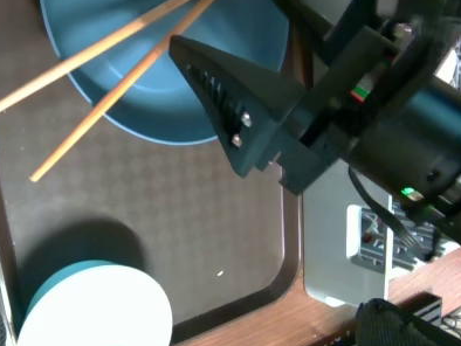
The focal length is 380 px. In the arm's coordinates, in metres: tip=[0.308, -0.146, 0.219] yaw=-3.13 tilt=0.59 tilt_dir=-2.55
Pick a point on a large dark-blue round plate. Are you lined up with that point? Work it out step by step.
Large dark-blue round plate: pixel (93, 4)
Where the gripper would land: (30, 189)
Gap right in the picture ~ 0.050 m
Gap up in the picture ~ 0.141 m
Picture right, in the arm's axes = (cos(yaw), sin(yaw)) = (cos(-3.13), sin(-3.13)) = (-1.000, -0.012)
Picture up, in the arm's axes = (-sin(yaw), cos(yaw)) = (0.012, -1.000)
Move = gap right * picture right + gap up * picture up = 0.050 * (-1.000, -0.012) + 0.141 * (0.012, -1.000) = (-0.048, -0.142) m
New position = tip + move = (0.308, -0.146) + (-0.048, -0.142) = (0.260, -0.288) m
Distance to move = sqrt((-0.048)**2 + (-0.142)**2) = 0.150 m
Lined up (within 0.02 m)? 0.150 >= 0.02, so no
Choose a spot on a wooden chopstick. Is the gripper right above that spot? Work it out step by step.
Wooden chopstick: pixel (69, 64)
Where the gripper would land: (30, 189)
Gap right in the picture ~ 0.022 m
Gap up in the picture ~ 0.089 m
Picture right, in the arm's axes = (cos(yaw), sin(yaw)) = (cos(-3.13), sin(-3.13)) = (-1.000, -0.012)
Picture up, in the arm's axes = (-sin(yaw), cos(yaw)) = (0.012, -1.000)
Move = gap right * picture right + gap up * picture up = 0.022 * (-1.000, -0.012) + 0.089 * (0.012, -1.000) = (-0.021, -0.089) m
New position = tip + move = (0.308, -0.146) + (-0.021, -0.089) = (0.287, -0.235) m
Distance to move = sqrt((-0.021)**2 + (-0.089)**2) = 0.091 m
Lined up (within 0.02 m)? 0.091 >= 0.02, so no
